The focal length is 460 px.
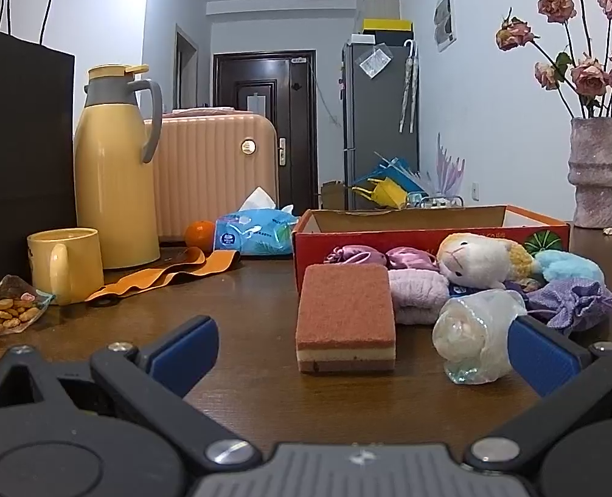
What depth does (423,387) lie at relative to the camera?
0.931 ft

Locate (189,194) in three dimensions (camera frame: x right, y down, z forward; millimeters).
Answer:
(-209, -93, 792)

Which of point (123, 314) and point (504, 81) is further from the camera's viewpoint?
point (504, 81)

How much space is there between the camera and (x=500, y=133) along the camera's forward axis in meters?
1.771

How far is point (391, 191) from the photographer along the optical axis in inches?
113.74

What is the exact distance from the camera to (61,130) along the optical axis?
562mm

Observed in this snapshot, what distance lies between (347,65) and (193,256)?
2.871 meters

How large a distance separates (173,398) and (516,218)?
2.122ft

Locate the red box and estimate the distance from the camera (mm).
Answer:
(428, 236), 479 mm

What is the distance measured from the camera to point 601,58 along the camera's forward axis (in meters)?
0.967

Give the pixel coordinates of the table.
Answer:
[179,314]

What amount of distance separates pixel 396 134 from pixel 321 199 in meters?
1.674

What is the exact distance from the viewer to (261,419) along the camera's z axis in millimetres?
260

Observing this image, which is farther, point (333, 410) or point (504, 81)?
point (504, 81)

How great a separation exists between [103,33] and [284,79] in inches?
97.73

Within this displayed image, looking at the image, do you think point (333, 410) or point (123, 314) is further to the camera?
point (123, 314)

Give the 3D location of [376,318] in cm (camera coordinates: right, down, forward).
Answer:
(4.9, 4.9, 31.6)

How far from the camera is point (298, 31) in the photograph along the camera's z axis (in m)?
4.667

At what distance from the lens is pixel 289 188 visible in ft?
16.456
